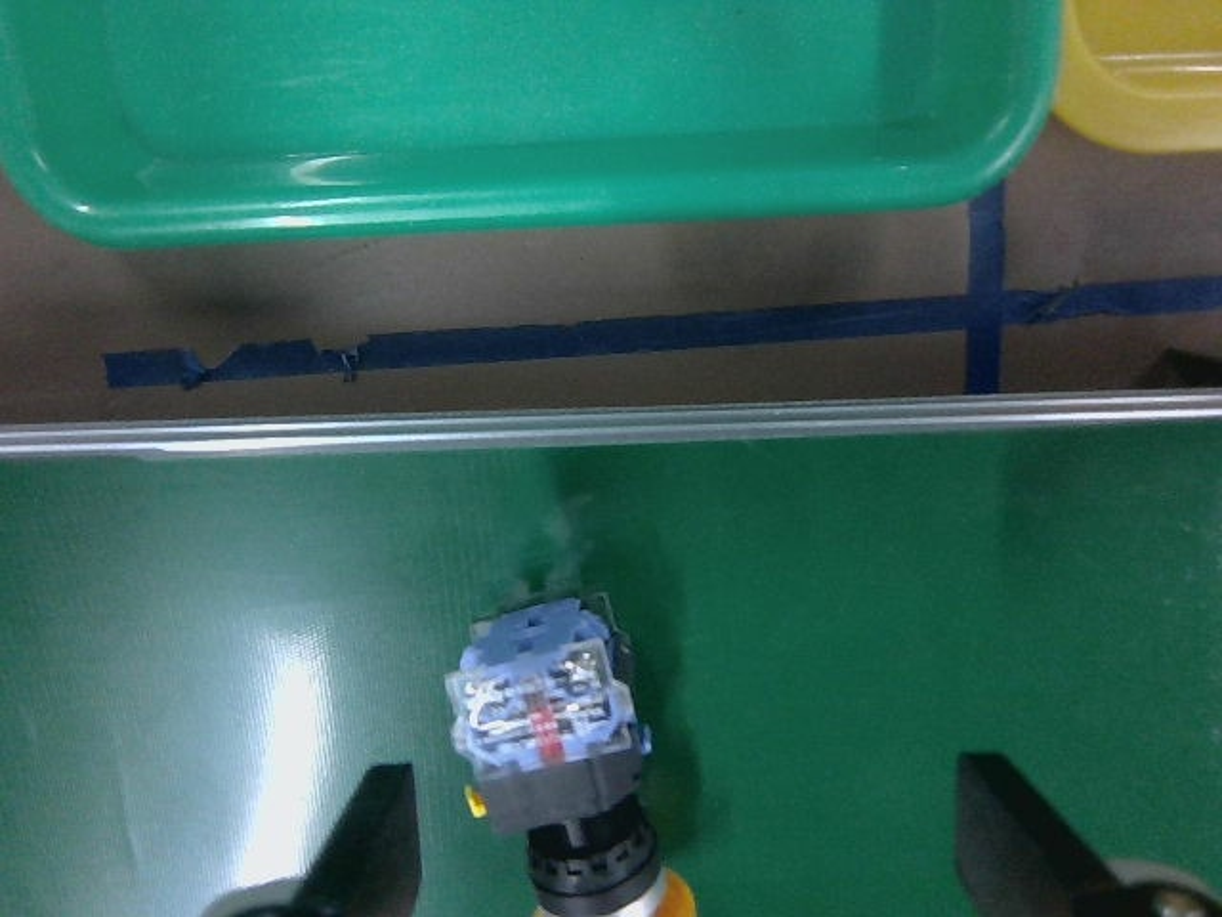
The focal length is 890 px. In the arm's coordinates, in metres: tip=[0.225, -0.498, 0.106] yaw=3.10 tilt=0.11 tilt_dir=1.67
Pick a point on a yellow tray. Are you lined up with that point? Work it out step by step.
Yellow tray: at (1138, 90)
Where the gripper would land: (662, 663)
Error right in the image ≈ 0.115 m
Error up in the image ≈ 0.128 m
Image right, in the arm's axes = (cos(yaw), sin(yaw)) = (cos(3.10), sin(3.10)) = (-0.999, 0.042)
Image up, in the arm's axes = (-sin(yaw), cos(yaw)) = (-0.042, -0.999)
Move = error right · image right + error up · image up = 0.115 · (-0.999, 0.042) + 0.128 · (-0.042, -0.999) = (-0.120, -0.123) m
Target = tip + move = (0.225, -0.498) + (-0.120, -0.123) = (0.105, -0.621) m
Length of the move = √((-0.120)² + (-0.123)²) = 0.172 m
Lined up (within 0.02 m)? 0.172 ≥ 0.02, so no
